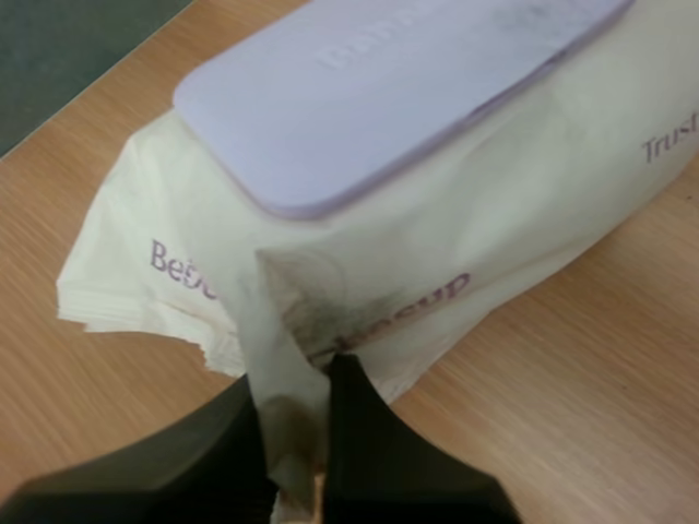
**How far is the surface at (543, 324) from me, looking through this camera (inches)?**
Depth: 6.1 in.

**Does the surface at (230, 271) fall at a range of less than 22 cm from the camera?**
yes

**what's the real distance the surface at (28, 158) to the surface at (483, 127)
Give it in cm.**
About 24.2 cm, straight-line.

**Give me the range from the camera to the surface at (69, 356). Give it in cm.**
The surface at (69, 356) sits about 17.9 cm away.

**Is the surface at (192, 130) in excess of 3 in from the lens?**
yes

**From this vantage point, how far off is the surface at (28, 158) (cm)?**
Its depth is about 22.5 cm.

